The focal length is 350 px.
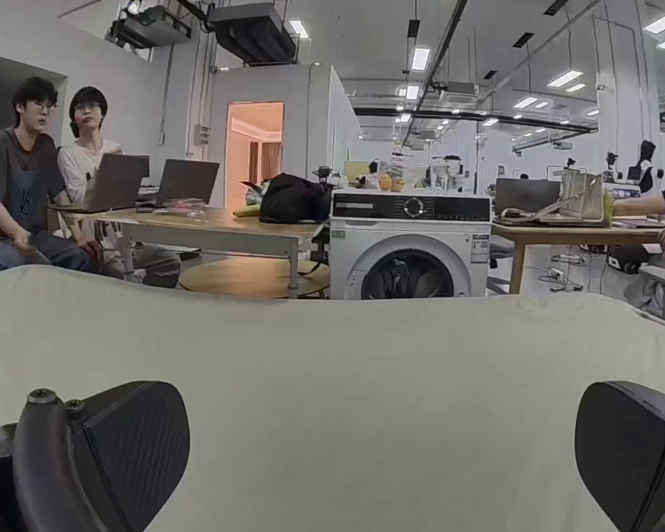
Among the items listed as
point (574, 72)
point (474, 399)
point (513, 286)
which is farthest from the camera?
point (574, 72)

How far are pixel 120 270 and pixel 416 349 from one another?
1.45m

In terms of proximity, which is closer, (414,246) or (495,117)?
(414,246)

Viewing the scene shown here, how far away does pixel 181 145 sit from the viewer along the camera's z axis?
5.46 metres

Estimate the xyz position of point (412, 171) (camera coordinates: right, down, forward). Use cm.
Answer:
(33.1, -39.2, 136.9)

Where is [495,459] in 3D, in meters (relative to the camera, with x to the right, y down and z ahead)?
(0.172, 0.225, 0.325)

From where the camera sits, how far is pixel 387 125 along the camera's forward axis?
24.618ft

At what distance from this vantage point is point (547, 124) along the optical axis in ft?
21.39

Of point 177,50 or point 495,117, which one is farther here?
point 495,117

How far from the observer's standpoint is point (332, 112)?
6.03 m

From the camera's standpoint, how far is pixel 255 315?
2.638ft

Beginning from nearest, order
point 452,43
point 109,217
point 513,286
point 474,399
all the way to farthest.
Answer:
1. point 474,399
2. point 109,217
3. point 513,286
4. point 452,43

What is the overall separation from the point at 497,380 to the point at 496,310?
0.35 metres

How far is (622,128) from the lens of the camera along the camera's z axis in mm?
4128

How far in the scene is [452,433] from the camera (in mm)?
382

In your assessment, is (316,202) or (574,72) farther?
(574,72)

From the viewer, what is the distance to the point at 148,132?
520.5 cm

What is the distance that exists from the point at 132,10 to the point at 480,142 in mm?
7373

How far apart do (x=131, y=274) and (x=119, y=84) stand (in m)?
4.84

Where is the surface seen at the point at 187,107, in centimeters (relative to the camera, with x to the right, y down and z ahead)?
(-263.1, -264.4, 532.4)

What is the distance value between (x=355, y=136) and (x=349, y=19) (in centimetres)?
280.4

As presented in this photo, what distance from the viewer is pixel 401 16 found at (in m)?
6.25

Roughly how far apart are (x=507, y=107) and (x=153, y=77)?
7920 mm
